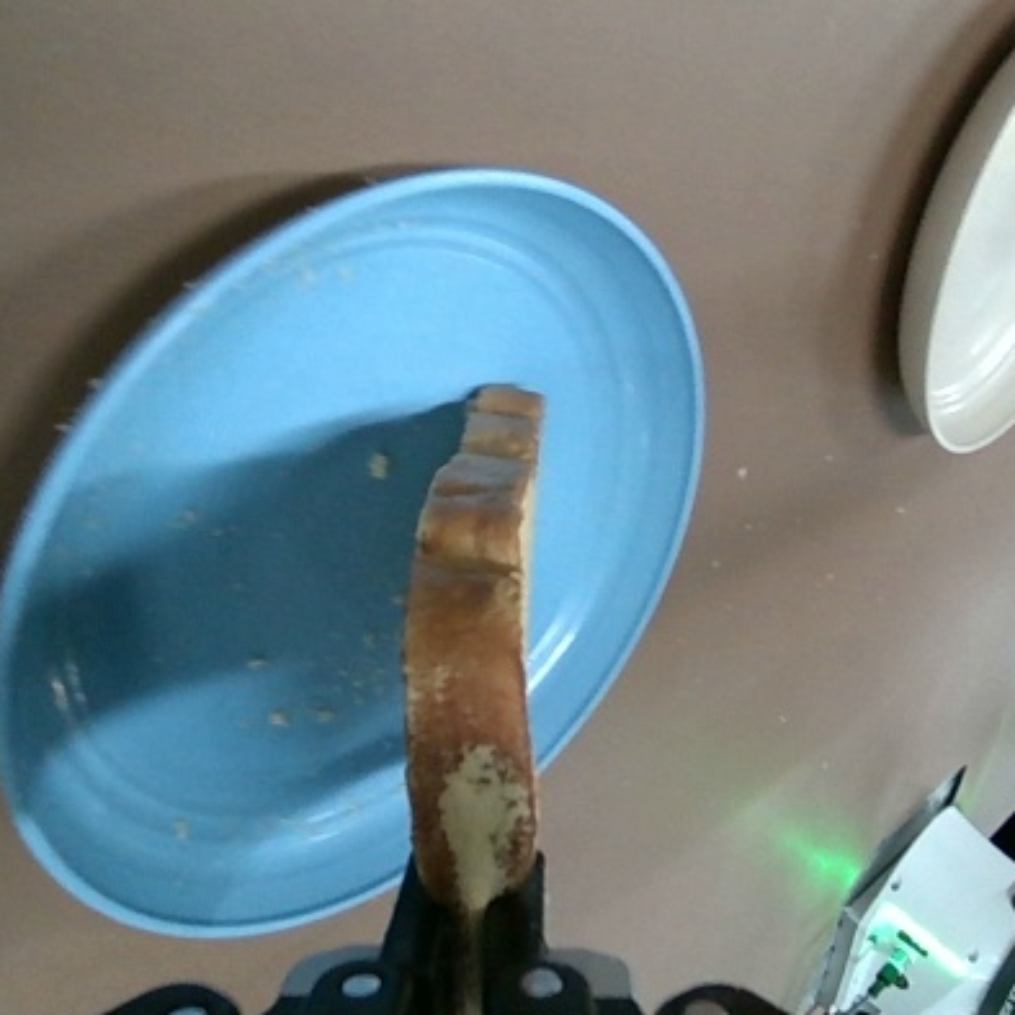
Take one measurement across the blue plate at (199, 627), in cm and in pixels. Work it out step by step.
Physical size ≈ 20.0 cm
Edge pixels: (37, 856), (647, 246)
Size in the image = √((647 - 37)² + (856 - 246)²) = 863 px
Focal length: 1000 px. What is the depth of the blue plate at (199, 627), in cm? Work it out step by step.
Depth = focal length × physical size / size in the image = 1000 × 20.0 / 863 = 23.2 cm
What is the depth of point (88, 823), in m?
0.224
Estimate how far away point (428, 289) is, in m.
0.234
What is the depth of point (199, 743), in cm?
24.5
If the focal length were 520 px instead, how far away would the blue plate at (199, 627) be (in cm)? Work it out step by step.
Depth = focal length × physical size / size in the image = 520 × 20.0 / 863 = 12.1 cm
